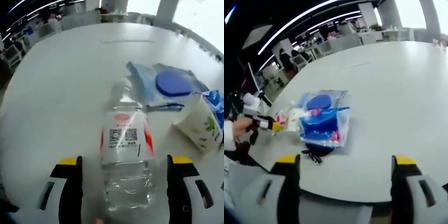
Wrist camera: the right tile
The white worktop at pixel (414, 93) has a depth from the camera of twenty-two centimetres.
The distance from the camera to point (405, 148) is fifteen centimetres.
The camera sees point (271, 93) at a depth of four hundred forty-eight centimetres.
